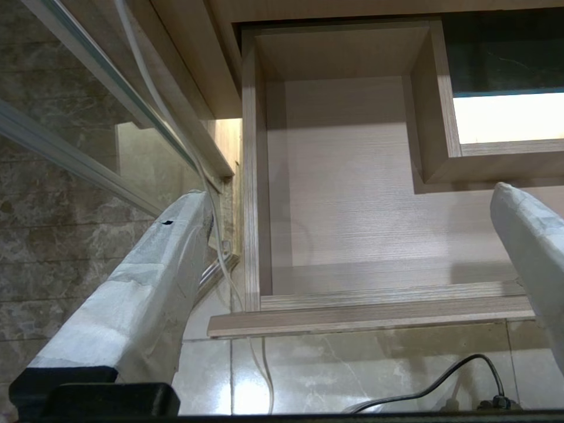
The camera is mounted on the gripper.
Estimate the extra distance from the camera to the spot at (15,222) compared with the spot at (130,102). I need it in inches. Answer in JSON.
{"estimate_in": 17.1}

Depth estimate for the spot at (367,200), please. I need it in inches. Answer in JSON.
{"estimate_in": 24.0}

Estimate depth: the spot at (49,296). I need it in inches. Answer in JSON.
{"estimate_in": 33.4}

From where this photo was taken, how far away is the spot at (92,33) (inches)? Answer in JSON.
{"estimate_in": 14.7}

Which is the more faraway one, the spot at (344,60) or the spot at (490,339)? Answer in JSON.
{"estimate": "spot at (490,339)"}

